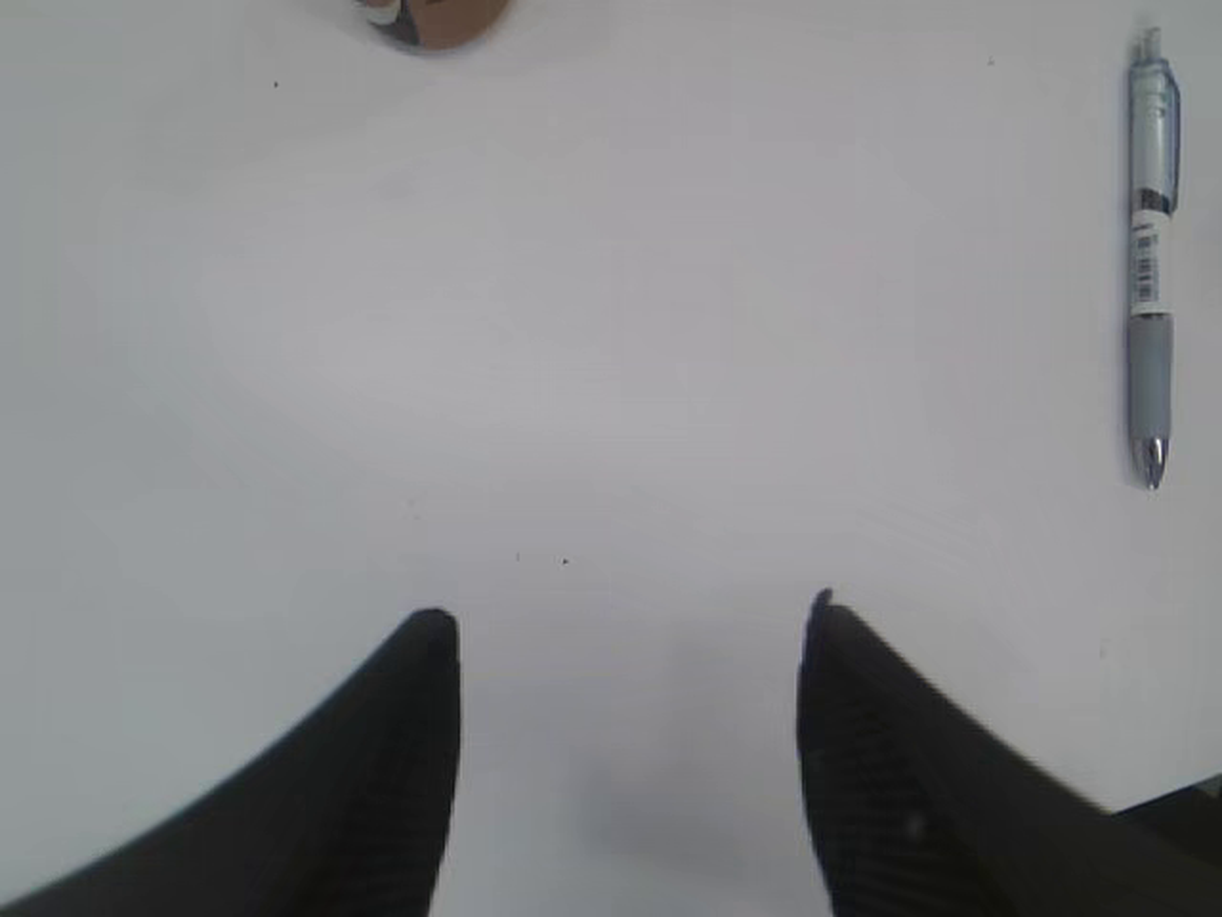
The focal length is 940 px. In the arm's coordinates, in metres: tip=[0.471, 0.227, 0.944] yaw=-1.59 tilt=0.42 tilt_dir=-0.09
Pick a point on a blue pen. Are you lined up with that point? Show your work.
Blue pen: at (1150, 268)
Spot straight below the gripper: (603, 552)
Error right in the picture: about 0.174 m
Error up in the picture: about 0.092 m
Picture right, in the arm's axes = (cos(yaw), sin(yaw)) = (cos(-1.59), sin(-1.59)) = (-0.019, -1.000)
Picture up, in the arm's axes = (-sin(yaw), cos(yaw)) = (1.000, -0.019)
Move = error right * picture right + error up * picture up = 0.174 * (-0.019, -1.000) + 0.092 * (1.000, -0.019) = (0.089, -0.176) m
Goal = tip + move = (0.471, 0.227) + (0.089, -0.176) = (0.560, 0.051) m
Distance to move = sqrt(0.089^2 + (-0.176)^2) = 0.197 m
Lined up (within 0.02 m)? 0.197 >= 0.02, so no
